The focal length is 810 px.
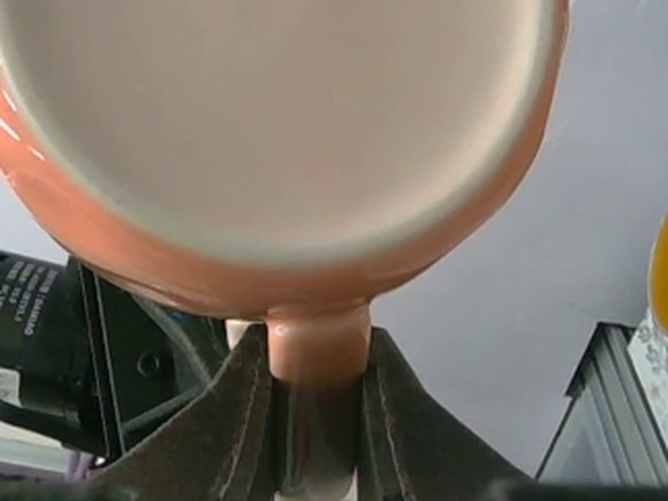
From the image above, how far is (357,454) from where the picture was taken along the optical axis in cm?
12.2

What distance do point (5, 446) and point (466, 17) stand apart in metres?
0.89

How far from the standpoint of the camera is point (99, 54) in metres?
0.10

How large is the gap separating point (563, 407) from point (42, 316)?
651 mm

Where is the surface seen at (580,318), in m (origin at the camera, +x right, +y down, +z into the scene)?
(0.234, 0.065, 0.771)

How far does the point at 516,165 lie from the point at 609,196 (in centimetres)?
63.4

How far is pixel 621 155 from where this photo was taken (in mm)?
679

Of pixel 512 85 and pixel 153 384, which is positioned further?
pixel 153 384

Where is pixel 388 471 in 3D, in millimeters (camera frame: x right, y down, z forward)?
(6, 23, 83)

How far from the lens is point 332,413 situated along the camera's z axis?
119 mm

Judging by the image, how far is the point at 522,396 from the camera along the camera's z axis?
0.83 metres

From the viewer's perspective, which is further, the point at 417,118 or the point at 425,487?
the point at 417,118

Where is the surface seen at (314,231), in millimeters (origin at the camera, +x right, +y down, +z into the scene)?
(-2, -2, 98)

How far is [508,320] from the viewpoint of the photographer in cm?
77.8

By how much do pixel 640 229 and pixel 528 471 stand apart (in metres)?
0.31

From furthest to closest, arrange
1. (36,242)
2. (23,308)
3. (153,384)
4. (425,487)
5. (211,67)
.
(36,242) → (23,308) → (153,384) → (211,67) → (425,487)

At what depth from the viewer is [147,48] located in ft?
0.32

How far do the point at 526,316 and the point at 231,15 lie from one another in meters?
0.71

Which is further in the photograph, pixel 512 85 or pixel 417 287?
pixel 417 287

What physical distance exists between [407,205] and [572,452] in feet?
2.50

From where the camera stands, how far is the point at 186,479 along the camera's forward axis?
79 millimetres

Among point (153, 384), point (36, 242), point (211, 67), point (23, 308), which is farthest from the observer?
point (36, 242)

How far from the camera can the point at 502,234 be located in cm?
72.8
